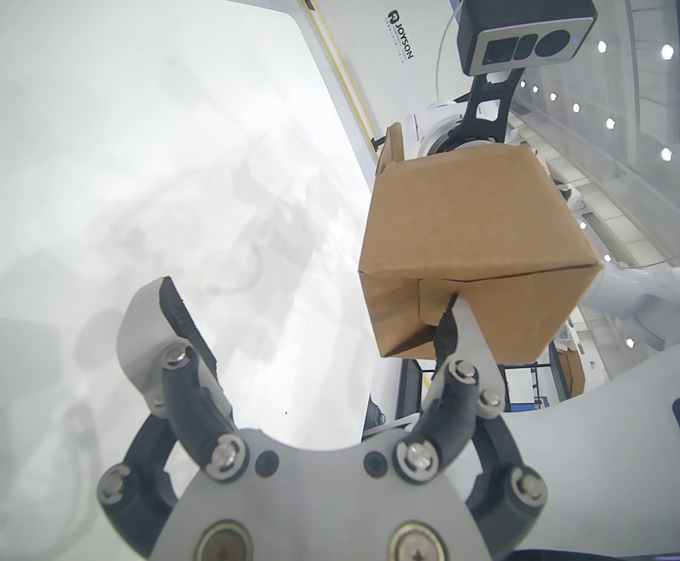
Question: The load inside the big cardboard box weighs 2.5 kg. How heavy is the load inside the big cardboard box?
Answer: 2.5 kg

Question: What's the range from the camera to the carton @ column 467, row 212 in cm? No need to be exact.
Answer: 11

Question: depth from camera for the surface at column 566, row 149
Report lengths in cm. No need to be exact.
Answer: 466

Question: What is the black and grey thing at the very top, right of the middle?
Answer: A camera-like device on a bracket

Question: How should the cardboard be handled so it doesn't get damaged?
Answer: Grip it gently, without crushing it

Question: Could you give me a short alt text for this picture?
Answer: A two-fingered robot gripper works over a white surface with one finger at an open brown box.

